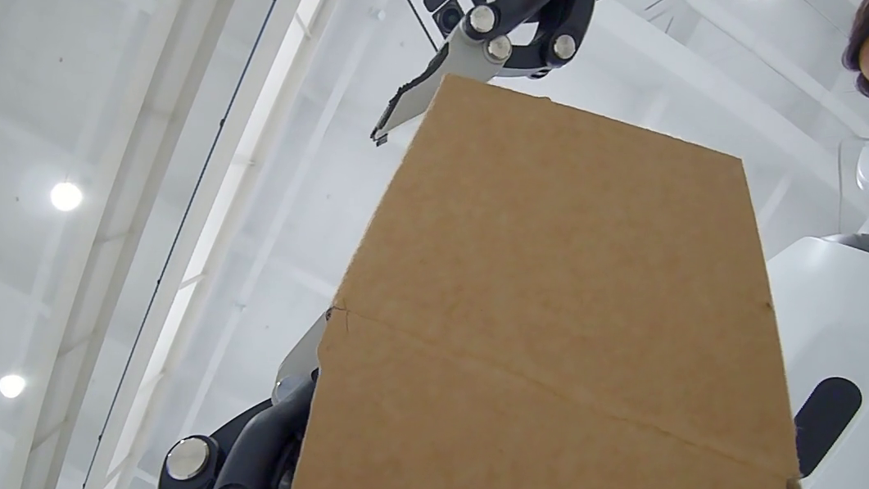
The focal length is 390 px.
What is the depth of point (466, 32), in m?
0.138
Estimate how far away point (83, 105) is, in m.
2.837
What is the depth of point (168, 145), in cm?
286.1
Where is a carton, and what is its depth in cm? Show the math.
Position in the image: (561, 346)
Edges: (319, 352), (793, 445)
Apparent size = √((793 − 319)² + (445 − 352)²) = 483 px
Real size ≈ 7.6 cm
Distance = focal length × real size ÷ apparent size = 390 × 7.6 ÷ 483 = 6.1 cm
